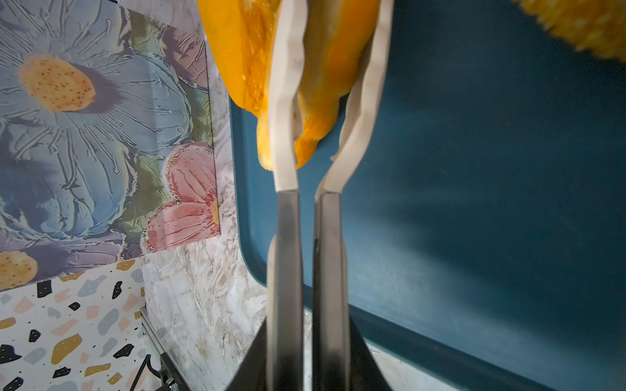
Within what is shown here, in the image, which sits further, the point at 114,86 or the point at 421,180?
the point at 114,86

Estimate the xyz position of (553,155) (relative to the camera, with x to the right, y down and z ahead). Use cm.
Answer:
(8.7, -1.3, 7.8)

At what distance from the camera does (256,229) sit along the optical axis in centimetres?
20.7

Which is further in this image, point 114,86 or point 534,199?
point 114,86

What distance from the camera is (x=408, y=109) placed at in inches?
4.22

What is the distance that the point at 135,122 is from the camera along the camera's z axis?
194mm

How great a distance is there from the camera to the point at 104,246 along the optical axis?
188 millimetres

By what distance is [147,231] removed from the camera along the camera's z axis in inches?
8.30

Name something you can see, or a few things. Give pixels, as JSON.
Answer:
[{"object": "elongated ridged roll", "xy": [328, 101]}]

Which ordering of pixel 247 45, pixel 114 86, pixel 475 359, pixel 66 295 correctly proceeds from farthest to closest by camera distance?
1. pixel 66 295
2. pixel 114 86
3. pixel 247 45
4. pixel 475 359

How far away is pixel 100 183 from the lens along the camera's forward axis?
0.183m

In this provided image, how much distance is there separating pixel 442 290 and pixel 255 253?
155 millimetres

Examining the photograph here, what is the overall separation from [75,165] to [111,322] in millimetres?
651

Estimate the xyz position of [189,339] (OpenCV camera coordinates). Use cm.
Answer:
(-20.2, 23.4, 37.5)

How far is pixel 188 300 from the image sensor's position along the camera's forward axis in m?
0.360

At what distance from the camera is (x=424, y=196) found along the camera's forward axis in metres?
0.107

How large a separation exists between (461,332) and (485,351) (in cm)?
1.0

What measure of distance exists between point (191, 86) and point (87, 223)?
0.149m
